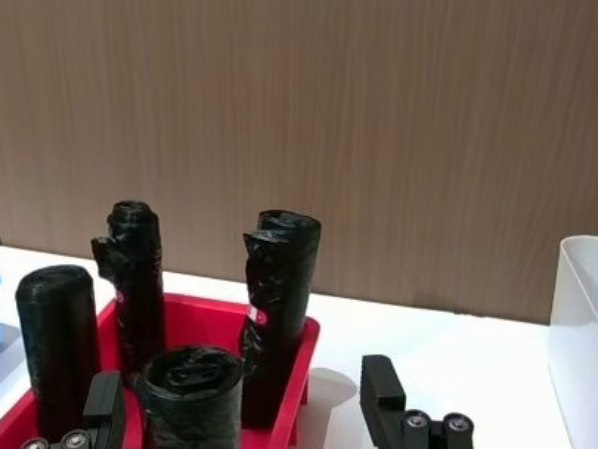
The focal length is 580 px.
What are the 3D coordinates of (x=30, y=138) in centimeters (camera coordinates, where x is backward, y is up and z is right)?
(-65.0, 10.2, -31.6)

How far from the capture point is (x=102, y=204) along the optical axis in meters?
0.666

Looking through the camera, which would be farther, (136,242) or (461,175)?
(461,175)

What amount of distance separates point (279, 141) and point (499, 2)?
0.766ft

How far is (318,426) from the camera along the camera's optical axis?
0.468 meters

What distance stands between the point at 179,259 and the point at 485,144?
0.353 metres

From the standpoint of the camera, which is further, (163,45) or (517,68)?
(163,45)

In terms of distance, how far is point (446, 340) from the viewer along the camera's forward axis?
582 millimetres

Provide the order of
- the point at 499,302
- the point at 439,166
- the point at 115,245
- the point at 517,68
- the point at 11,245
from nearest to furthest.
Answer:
the point at 115,245, the point at 517,68, the point at 439,166, the point at 499,302, the point at 11,245

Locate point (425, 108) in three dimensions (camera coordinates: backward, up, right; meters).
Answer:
(-0.554, 0.108, 0.117)

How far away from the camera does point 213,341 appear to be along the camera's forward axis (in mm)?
500

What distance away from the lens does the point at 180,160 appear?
0.624 metres

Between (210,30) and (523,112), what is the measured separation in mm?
302

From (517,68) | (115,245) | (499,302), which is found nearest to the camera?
(115,245)

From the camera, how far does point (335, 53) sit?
549mm

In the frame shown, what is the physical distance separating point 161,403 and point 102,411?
112 mm

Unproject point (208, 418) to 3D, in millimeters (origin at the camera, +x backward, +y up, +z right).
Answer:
(-252, -84, -39)

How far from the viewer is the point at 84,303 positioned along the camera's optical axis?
1.095ft

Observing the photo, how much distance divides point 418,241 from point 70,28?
429 millimetres

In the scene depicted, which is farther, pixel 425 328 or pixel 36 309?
pixel 425 328

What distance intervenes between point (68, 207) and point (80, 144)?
8.5 centimetres

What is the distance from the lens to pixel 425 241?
0.609 meters

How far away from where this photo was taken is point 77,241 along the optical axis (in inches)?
27.29
